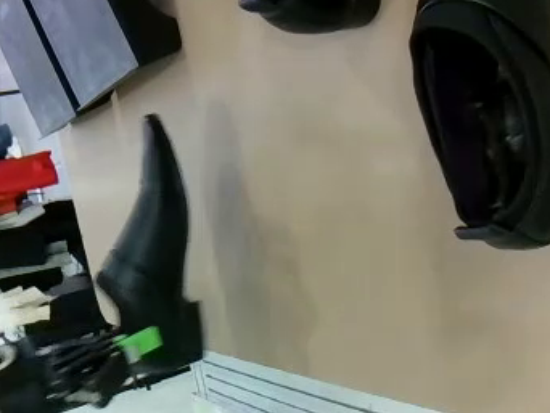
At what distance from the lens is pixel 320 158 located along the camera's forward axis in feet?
1.68

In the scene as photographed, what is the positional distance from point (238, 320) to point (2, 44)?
0.64 meters

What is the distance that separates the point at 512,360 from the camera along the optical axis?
382mm

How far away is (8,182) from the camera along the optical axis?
6.522 feet

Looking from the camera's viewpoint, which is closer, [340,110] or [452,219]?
[452,219]

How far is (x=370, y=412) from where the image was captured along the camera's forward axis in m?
0.72

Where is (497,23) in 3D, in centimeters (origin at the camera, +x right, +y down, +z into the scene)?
(10.8, -9.1, 26.2)

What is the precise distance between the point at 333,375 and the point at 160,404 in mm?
866

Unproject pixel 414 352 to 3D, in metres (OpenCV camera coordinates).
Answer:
(0.116, 0.117, 0.460)

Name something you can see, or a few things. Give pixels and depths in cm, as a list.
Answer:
- low matte-black sloped stand [79, 10]: 66.1 cm

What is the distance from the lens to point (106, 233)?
3.229 ft

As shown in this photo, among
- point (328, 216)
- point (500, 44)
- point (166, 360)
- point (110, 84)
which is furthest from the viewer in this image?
point (110, 84)

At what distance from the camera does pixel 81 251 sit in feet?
7.04

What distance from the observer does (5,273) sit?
1.98 m

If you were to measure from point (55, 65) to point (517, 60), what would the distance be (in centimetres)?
69.5

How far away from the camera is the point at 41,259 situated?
206.1cm

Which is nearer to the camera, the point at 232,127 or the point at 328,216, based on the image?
the point at 328,216

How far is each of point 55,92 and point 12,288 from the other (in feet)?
4.75
